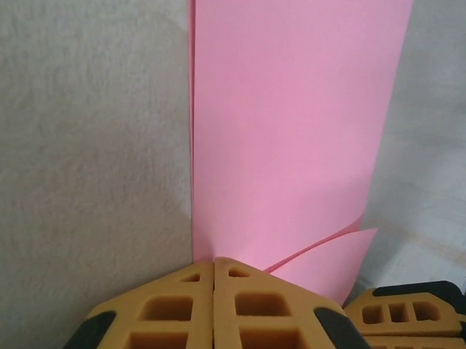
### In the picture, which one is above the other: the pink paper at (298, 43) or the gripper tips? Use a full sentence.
The pink paper at (298, 43) appears above the gripper tips in the picture.

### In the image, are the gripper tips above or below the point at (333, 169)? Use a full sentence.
The gripper tips appear below the point at (333, 169) in the image.

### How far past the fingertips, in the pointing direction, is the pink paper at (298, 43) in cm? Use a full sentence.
For the fingertips to be even with the pink paper at (298, 43), the arm must advance 2.7 centimetres.

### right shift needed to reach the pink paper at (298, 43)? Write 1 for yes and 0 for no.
1

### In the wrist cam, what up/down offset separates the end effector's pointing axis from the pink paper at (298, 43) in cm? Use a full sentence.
In the gripper's frame, the pink paper at (298, 43) sits relative to its pointing line, up or down, at 6.2 centimetres up.

